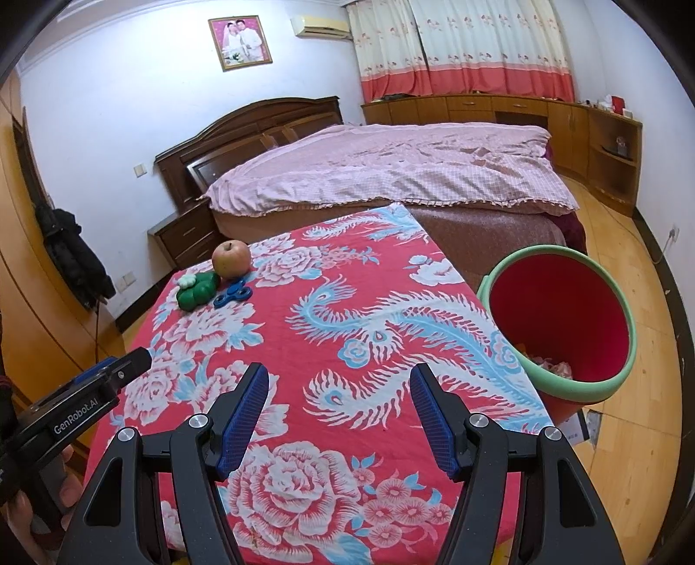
less depth (the apple at (231,259) vs the point at (314,410)):
point at (314,410)
front-most of the point at (419,127), the point at (166,148):
point at (166,148)
depth separation the point at (375,349) to the point at (152,224) (inches):
53
closer to camera (the point at (412,306) vs the point at (257,317)):
point at (412,306)
